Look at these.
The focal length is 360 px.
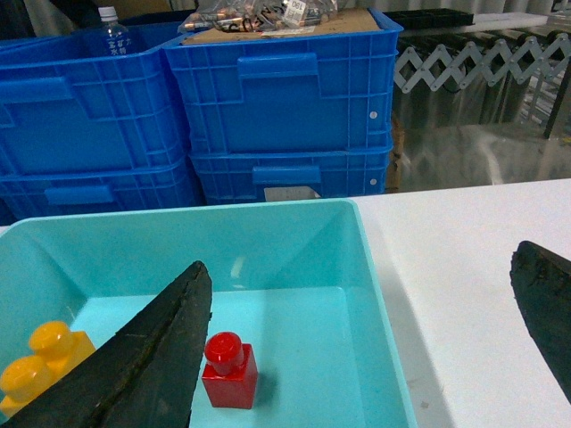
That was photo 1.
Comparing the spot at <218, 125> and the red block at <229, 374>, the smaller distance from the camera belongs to the red block at <229, 374>.
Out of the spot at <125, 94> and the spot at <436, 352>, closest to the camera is the spot at <436, 352>.
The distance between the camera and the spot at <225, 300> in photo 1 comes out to 38 centimeters.
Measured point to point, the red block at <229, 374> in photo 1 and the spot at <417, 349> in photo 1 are 16 centimeters apart.
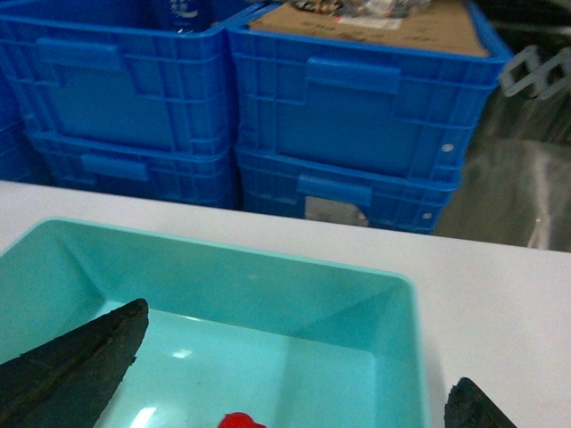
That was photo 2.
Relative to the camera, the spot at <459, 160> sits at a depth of 47 centimeters.
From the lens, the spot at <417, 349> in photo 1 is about 32 centimeters away.
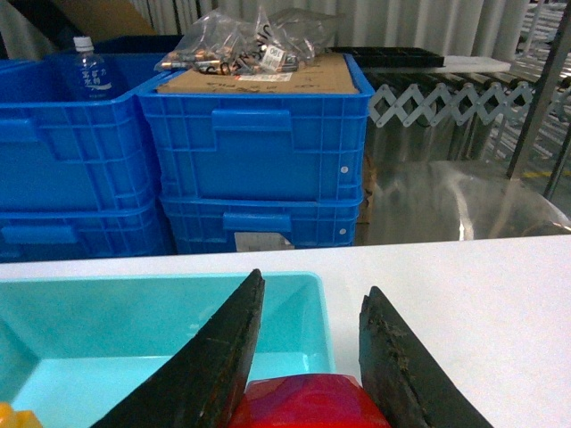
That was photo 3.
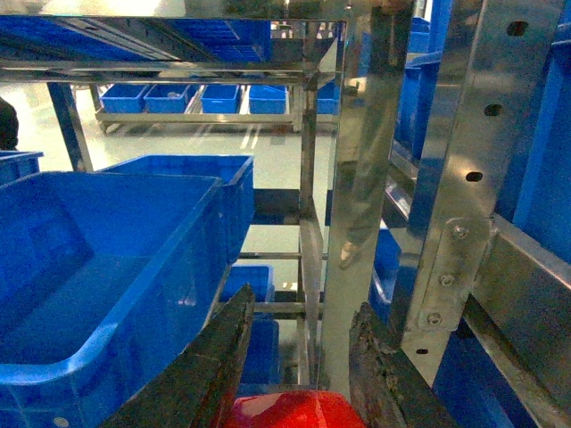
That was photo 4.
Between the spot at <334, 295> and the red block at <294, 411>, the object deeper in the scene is the spot at <334, 295>.
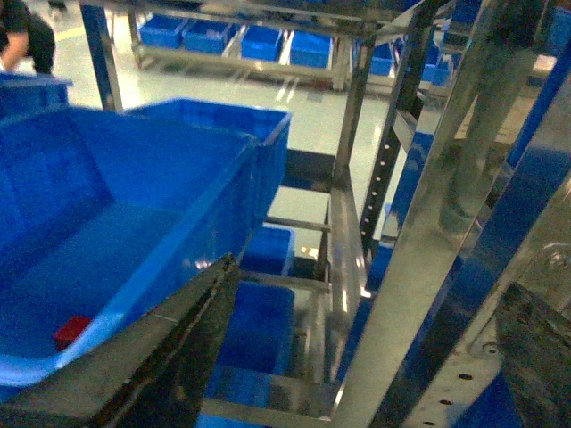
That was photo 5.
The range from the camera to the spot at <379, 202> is 89 centimeters.
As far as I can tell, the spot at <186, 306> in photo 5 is 8 centimeters from the camera.
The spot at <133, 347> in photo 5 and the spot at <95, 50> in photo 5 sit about 99 centimeters from each other.
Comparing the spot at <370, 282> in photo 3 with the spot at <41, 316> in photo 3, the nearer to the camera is the spot at <41, 316> in photo 3.
